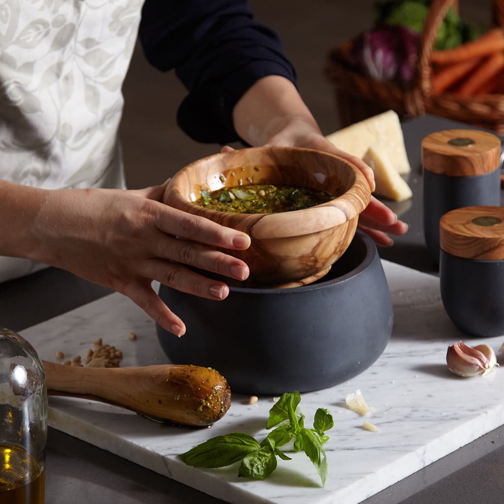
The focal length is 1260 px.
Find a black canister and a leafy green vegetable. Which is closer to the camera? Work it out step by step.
Black canister: pixel (457, 176), depth: about 118.4 cm
Leafy green vegetable: pixel (269, 446), depth: about 92.1 cm
Compare the depths: 92.1 < 118.4
Answer: leafy green vegetable
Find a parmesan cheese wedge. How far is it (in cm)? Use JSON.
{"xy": [373, 135], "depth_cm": 140.7}
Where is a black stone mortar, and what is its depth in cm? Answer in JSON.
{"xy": [289, 328], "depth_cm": 96.7}
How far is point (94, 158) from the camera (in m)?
1.32
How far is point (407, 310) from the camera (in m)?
1.14
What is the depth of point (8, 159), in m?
1.22
